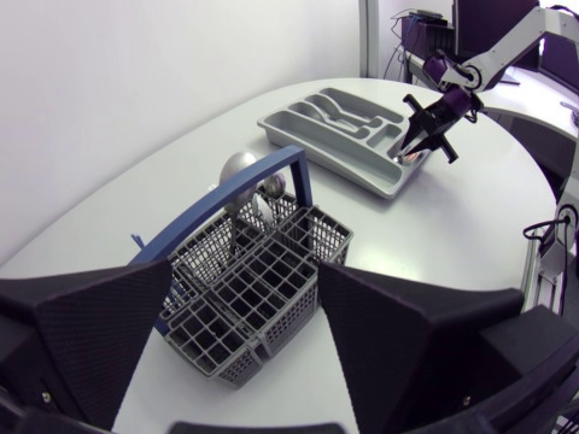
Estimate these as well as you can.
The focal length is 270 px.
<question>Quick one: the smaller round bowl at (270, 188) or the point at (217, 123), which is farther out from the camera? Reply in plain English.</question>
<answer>Between the point at (217, 123) and the smaller round bowl at (270, 188), the more distant from the lens is the point at (217, 123).</answer>
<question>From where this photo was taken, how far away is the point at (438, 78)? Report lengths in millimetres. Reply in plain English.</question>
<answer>Seen from the camera, the point at (438, 78) lies at a depth of 408 millimetres.</answer>
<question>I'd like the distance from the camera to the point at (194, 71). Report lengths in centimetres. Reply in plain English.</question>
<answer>Measured from the camera, the point at (194, 71) is 65.6 centimetres away.</answer>
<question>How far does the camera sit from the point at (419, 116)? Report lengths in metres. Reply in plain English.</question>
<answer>The depth of the point at (419, 116) is 0.467 metres.</answer>
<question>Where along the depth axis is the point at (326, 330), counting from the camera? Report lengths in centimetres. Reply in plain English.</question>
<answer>Along the camera's viewing axis, the point at (326, 330) is 34.5 centimetres out.</answer>
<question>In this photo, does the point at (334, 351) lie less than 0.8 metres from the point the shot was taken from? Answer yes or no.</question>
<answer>yes</answer>
